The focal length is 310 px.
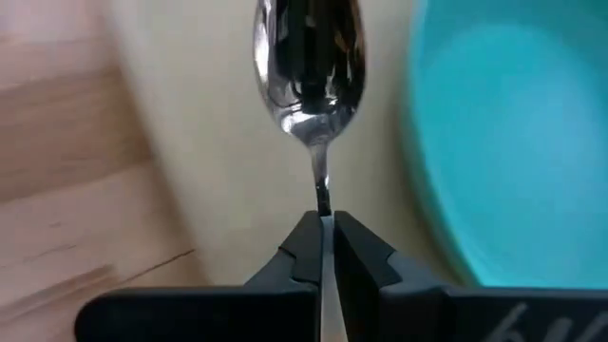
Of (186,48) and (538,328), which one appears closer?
(538,328)

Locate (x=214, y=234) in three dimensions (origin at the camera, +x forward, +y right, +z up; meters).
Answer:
(0.124, -0.037, -0.024)

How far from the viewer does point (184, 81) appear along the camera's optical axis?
13.0 cm

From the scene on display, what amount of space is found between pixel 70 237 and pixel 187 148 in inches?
2.06

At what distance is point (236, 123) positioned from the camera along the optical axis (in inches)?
5.39

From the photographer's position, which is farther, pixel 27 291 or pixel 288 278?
pixel 27 291

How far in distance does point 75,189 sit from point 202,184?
45 millimetres

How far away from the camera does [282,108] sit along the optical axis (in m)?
0.11

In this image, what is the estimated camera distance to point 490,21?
19.3cm

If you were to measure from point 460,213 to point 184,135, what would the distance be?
14.7cm

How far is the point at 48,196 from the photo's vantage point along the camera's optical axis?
0.11 meters

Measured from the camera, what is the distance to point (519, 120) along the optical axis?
0.20 meters

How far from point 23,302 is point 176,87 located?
0.09 meters

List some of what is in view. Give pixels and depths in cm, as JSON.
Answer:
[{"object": "spoon", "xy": [309, 58], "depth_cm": 10.3}]

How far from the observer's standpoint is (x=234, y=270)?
12.7 centimetres

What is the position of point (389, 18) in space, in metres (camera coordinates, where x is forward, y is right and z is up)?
(0.182, 0.050, 0.092)

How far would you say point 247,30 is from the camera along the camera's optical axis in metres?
0.15

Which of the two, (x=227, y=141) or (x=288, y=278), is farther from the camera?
(x=227, y=141)
